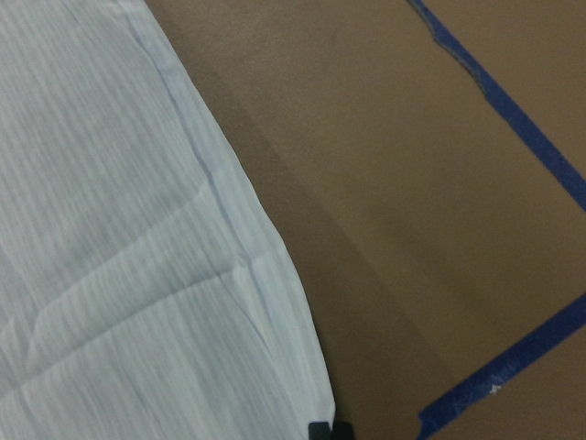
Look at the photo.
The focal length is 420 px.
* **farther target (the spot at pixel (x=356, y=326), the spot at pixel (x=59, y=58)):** The spot at pixel (x=59, y=58)
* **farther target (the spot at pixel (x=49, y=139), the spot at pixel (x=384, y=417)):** The spot at pixel (x=49, y=139)
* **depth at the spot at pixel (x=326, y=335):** 19 cm
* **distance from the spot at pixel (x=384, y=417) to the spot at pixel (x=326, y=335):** 4 cm
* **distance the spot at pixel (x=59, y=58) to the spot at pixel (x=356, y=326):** 22 cm
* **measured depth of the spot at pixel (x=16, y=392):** 19 cm
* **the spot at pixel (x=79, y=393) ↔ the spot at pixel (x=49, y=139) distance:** 13 cm
